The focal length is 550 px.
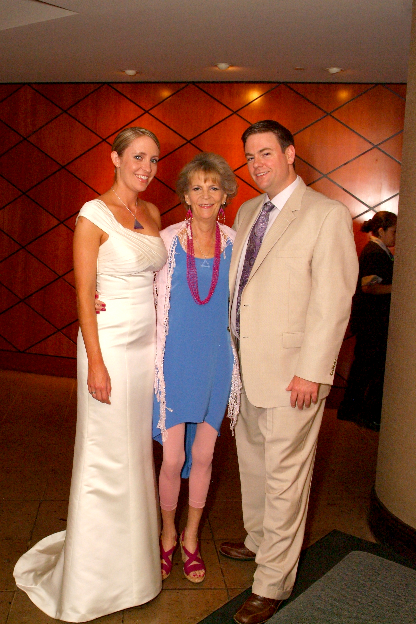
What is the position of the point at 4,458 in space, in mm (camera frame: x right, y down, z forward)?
(-1331, 956, 3611)

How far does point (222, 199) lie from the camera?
7.73 feet

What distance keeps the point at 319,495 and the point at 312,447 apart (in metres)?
1.22

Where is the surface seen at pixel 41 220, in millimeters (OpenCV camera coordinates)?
(-1674, -914, 5551)

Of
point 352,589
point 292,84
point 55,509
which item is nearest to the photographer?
point 352,589

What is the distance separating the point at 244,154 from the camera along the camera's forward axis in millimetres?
4957

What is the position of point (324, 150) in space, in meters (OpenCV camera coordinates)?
(1.06, -1.47, 5.04)

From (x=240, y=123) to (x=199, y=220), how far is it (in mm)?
3131

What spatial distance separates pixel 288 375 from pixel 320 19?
2.59 meters

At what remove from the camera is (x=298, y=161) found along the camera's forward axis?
5031 millimetres

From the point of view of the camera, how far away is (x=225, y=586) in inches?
93.0

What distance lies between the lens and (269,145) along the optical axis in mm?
2119

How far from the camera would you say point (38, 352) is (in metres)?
5.73

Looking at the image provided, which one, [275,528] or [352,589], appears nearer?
[352,589]

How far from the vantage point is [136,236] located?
7.13 feet

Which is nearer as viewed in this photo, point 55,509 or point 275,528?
point 275,528

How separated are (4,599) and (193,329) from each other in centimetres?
133

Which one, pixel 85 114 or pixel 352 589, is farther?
pixel 85 114

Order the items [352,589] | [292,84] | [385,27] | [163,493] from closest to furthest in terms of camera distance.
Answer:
[352,589]
[163,493]
[385,27]
[292,84]

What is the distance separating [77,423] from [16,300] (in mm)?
3827

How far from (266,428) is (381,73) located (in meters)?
3.66

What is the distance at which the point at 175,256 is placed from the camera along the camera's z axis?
90.8 inches

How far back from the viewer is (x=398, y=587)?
146cm
